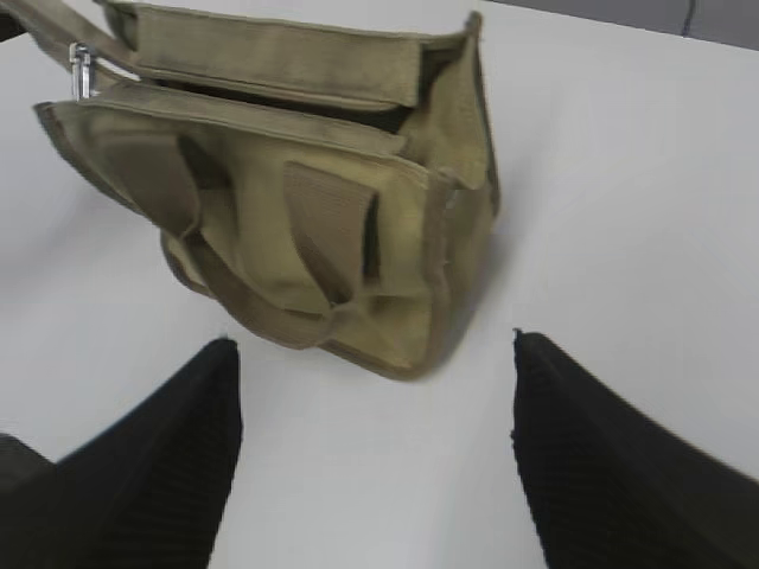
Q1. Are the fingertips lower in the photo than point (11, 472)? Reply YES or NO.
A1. NO.

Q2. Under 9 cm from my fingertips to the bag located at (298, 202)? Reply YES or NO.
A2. NO.

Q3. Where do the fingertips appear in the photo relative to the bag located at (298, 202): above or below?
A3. Below.

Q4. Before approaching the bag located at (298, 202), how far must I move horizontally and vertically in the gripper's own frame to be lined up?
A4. 3.8 cm to the left / 2.5 cm down.

